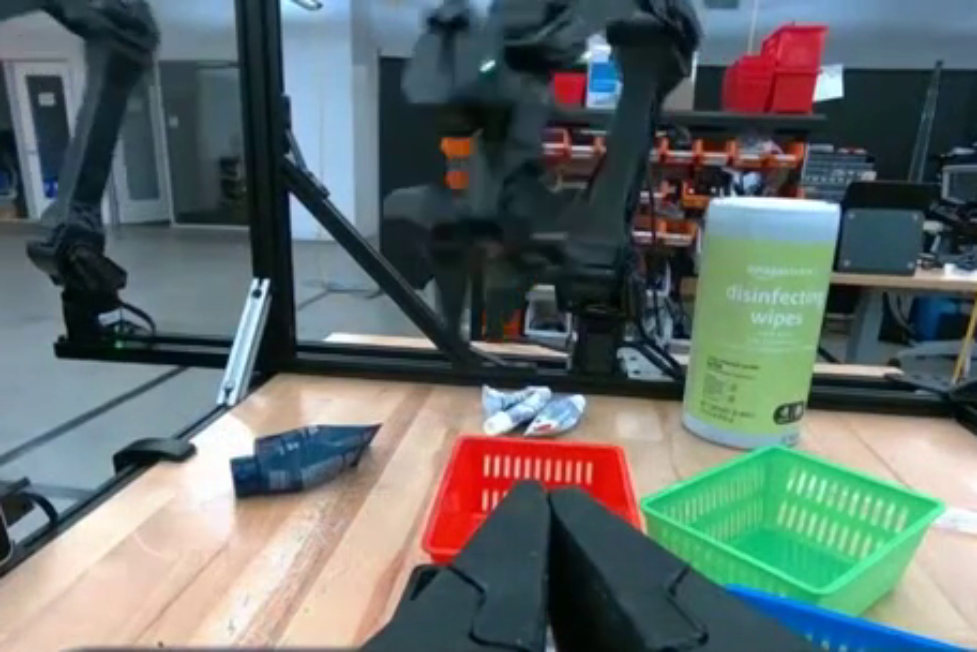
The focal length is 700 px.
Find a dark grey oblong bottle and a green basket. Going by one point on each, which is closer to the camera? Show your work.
Dark grey oblong bottle: at (305, 453), depth ≈ 54.2 cm
Green basket: at (785, 524), depth ≈ 48.5 cm
Comparison: 48.5 < 54.2
Closer: green basket
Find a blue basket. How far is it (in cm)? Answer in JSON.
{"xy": [843, 633], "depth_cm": 30.1}
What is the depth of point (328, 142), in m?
4.699
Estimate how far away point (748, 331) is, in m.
0.593
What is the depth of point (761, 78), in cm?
222.2
